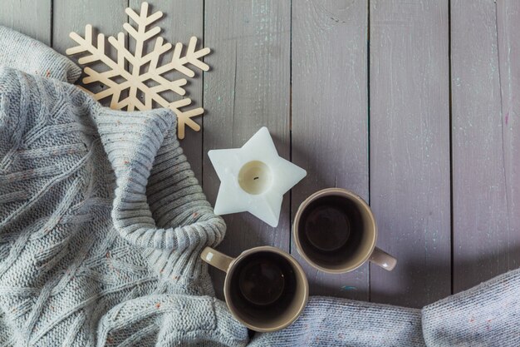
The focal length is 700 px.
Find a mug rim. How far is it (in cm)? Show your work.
Position in the image: (291, 261)
Edge pixels: (240, 253), (294, 320)
Apparent size = √((294 − 240)² + (320 − 253)²) = 86 px
Physical size ≈ 8.6 cm
Depth = focal length × physical size ÷ apparent size = 700 × 8.6 ÷ 86 = 70.0 cm
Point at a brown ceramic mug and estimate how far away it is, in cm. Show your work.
Position in the image: (262, 286)
Edge pixels: (204, 249), (301, 312)
Apparent size = √((301 − 204)² + (312 − 249)²) = 116 px
Physical size ≈ 11.9 cm
Depth = focal length × physical size ÷ apparent size = 700 × 11.9 ÷ 116 = 71.8 cm
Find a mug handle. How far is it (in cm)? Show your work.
Position in the image: (216, 259)
Edge pixels: (202, 251), (228, 265)
Apparent size = √((228 − 202)² + (265 − 251)²) = 30 px
Physical size ≈ 3.0 cm
Depth = focal length × physical size ÷ apparent size = 700 × 3.0 ÷ 30 = 70.0 cm
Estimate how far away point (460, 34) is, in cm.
78.5
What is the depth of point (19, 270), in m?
0.691
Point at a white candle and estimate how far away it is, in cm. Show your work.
Position in the image: (254, 178)
Edge pixels: (231, 149), (279, 217)
Apparent size = √((279 − 231)² + (217 − 149)²) = 83 px
Physical size ≈ 9.1 cm
Depth = focal length × physical size ÷ apparent size = 700 × 9.1 ÷ 83 = 76.7 cm
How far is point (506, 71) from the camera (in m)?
0.783
